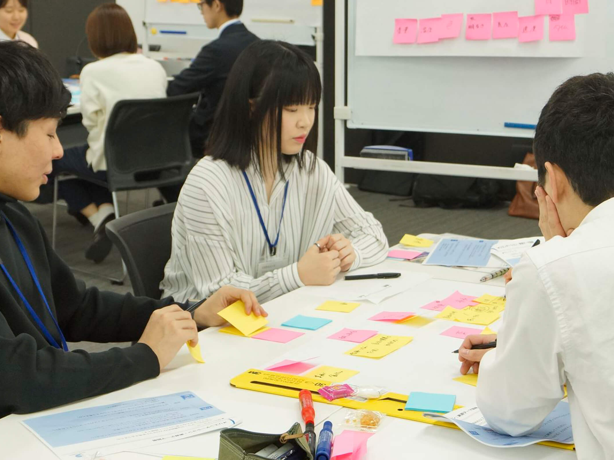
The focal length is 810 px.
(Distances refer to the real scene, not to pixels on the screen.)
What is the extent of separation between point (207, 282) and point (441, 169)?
1.73 meters

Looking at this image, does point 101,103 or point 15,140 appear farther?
point 101,103

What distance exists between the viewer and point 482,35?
329 centimetres

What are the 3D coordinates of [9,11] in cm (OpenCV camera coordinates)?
(-179, -132, 499)

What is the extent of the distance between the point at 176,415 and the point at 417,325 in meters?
0.62

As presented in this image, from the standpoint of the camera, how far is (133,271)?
1981mm

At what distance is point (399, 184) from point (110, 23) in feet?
8.48

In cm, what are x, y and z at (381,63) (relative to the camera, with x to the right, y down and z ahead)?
(33, -74, 358)

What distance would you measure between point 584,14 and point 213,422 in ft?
8.17

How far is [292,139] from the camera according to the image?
7.08 ft

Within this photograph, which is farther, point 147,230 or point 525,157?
point 525,157

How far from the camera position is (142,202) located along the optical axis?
585 cm

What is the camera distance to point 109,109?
13.4ft

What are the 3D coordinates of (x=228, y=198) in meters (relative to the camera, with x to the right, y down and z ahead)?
(-0.20, -0.08, 2.11)

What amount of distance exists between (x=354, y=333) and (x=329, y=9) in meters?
4.55

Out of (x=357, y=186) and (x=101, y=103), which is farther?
(x=357, y=186)

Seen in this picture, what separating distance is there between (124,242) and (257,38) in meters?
2.65

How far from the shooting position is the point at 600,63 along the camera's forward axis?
3.11m

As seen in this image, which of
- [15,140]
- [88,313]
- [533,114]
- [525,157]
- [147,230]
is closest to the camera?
[15,140]

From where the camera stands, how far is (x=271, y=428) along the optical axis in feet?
3.98

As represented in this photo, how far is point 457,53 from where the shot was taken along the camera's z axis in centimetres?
338

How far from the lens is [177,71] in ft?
18.1

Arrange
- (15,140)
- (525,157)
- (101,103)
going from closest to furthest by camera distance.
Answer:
(15,140) < (101,103) < (525,157)
